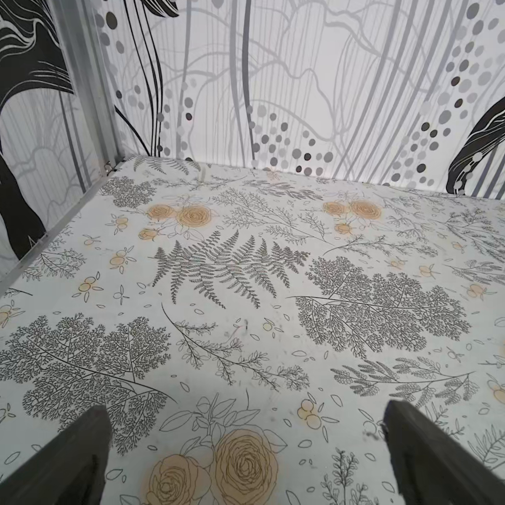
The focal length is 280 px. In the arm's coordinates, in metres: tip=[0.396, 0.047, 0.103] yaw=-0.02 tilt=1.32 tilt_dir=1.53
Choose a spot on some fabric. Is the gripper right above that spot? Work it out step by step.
Fabric: at (238, 304)
Where the gripper would land: (230, 491)
Offset right in the image ≈ 0.002 m
Offset up in the image ≈ 0.126 m
Image right, in the arm's axes = (cos(yaw), sin(yaw)) = (cos(-0.02), sin(-0.02)) = (1.000, -0.020)
Image up, in the arm's axes = (-sin(yaw), cos(yaw)) = (0.020, 1.000)
Move = offset right * image right + offset up * image up = 0.002 * (1.000, -0.020) + 0.126 * (0.020, 1.000) = (0.005, 0.126) m
Target = tip + move = (0.396, 0.047) + (0.005, 0.126) = (0.401, 0.173) m
Length of the move = sqrt(0.005^2 + 0.126^2) = 0.126 m
Lined up (within 0.02 m)? 0.126 >= 0.02, so no
